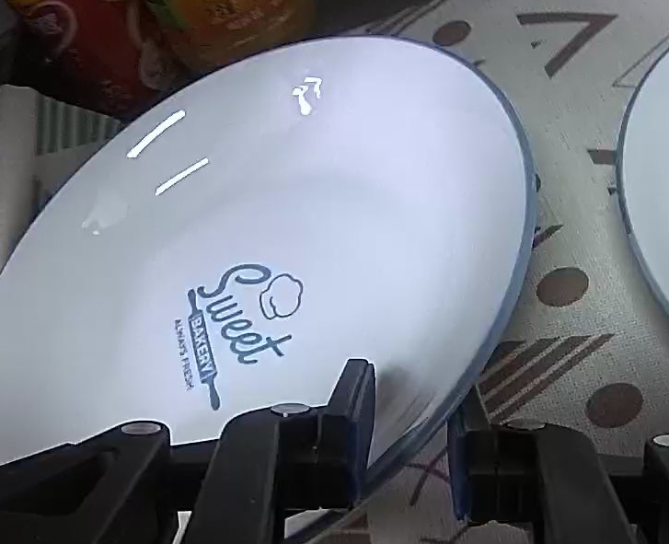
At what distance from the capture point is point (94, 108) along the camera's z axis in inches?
13.67

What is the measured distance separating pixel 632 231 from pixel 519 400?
0.210 ft

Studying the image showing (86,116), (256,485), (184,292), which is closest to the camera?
(256,485)

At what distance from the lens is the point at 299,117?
0.737ft

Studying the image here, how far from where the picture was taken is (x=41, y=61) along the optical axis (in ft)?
1.063

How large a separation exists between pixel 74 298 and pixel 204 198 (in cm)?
5.7

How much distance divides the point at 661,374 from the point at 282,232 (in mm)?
128

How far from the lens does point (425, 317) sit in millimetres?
175

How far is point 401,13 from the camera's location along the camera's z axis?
12.34 inches

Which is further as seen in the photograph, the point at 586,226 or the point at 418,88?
the point at 586,226

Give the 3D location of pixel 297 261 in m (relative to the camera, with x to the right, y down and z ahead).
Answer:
(-0.011, -0.003, 0.208)

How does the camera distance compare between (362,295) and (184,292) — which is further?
(184,292)

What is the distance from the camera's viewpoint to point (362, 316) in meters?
0.188

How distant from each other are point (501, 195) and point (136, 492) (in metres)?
0.117

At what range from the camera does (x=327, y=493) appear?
100 millimetres

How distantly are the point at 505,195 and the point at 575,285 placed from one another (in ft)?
0.245

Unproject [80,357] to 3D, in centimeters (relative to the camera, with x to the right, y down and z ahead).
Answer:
(-8.3, 2.8, 21.1)

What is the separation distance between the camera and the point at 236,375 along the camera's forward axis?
19.6 cm

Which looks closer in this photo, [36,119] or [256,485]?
[256,485]

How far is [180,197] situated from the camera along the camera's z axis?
0.235m

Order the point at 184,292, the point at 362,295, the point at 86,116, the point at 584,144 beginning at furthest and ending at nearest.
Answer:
1. the point at 86,116
2. the point at 584,144
3. the point at 184,292
4. the point at 362,295

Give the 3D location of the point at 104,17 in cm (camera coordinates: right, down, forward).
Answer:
(-11.7, -12.3, 31.1)
